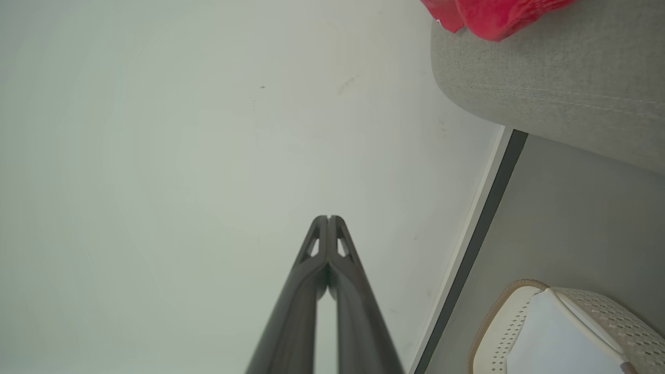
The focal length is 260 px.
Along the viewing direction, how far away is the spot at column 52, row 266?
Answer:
25.9 in
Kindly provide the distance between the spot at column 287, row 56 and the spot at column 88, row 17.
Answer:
14.4 in
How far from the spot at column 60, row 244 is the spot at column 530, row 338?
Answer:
42.7 in
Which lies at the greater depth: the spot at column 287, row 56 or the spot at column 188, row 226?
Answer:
the spot at column 188, row 226
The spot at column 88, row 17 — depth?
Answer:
17.0 in
